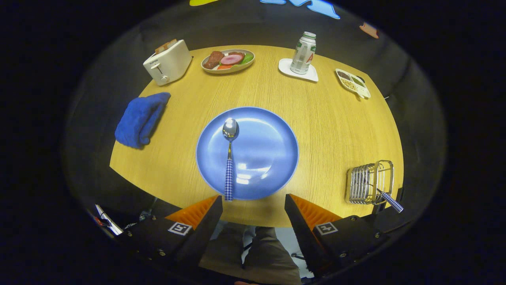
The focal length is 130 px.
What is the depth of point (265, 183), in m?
0.24
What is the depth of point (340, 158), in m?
0.26
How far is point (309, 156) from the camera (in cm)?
26.6
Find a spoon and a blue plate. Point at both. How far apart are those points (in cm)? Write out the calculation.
Spoon: pixel (229, 154), depth ≈ 24.4 cm
Blue plate: pixel (272, 154), depth ≈ 26.0 cm
Offset across the image ≈ 8.4 cm
Depth offset = 26.0 - 24.4 = 1.6 cm
Straight-line distance = √(offset across the image² + depth offset²) = √(8.4² + 1.6²) = 8.6 cm
